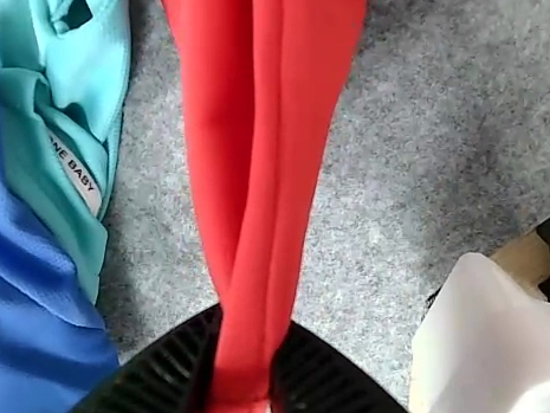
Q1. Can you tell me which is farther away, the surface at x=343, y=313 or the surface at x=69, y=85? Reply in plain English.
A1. Probably the surface at x=343, y=313.

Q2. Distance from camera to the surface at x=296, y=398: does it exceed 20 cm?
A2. no

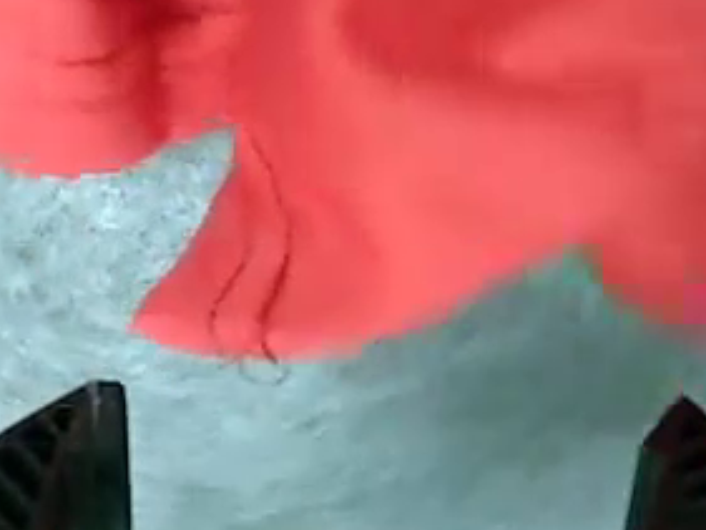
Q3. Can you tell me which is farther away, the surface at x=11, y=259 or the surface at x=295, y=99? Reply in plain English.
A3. Probably the surface at x=11, y=259.

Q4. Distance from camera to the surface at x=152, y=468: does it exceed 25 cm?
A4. no

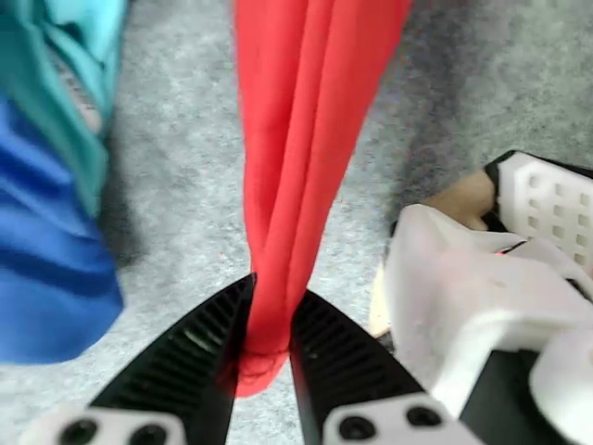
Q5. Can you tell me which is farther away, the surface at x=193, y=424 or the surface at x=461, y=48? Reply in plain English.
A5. Probably the surface at x=461, y=48.

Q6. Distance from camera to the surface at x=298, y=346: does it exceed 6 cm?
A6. yes

